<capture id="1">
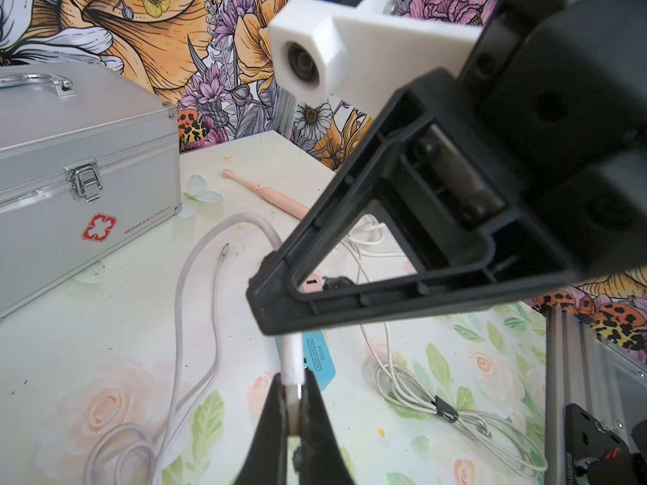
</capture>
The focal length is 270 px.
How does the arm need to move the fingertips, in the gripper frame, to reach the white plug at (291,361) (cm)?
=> Left: 0.2 cm; up: 1.6 cm; back: 0.2 cm.
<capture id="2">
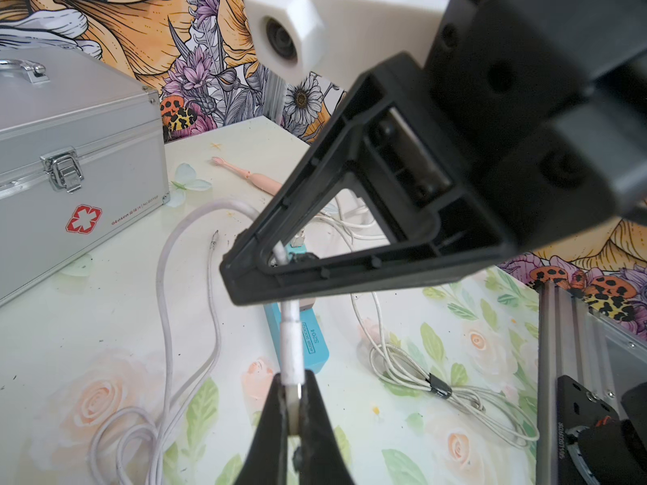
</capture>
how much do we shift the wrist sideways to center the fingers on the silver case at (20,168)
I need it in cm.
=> Left: 24.5 cm.
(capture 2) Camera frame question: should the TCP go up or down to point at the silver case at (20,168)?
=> Up.
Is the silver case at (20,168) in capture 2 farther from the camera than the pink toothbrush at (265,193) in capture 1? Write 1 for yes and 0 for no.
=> 0
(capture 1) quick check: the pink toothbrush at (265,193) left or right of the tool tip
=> Left.
